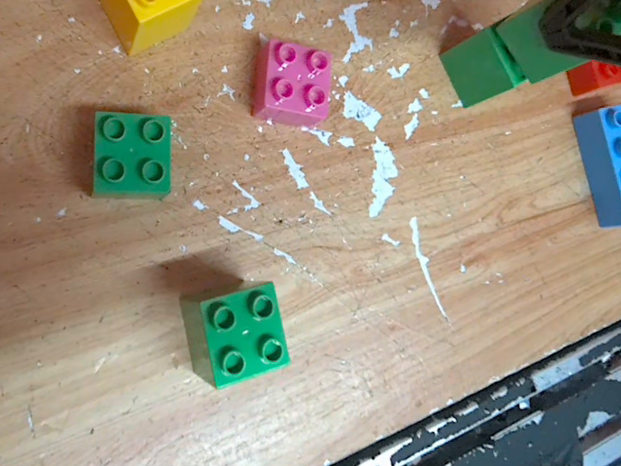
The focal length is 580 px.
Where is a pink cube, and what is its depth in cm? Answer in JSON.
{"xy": [295, 72], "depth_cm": 26.7}
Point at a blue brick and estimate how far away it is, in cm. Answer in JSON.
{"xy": [615, 143], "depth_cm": 32.2}
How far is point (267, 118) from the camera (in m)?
0.274
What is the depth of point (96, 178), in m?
0.231
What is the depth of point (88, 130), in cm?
25.3
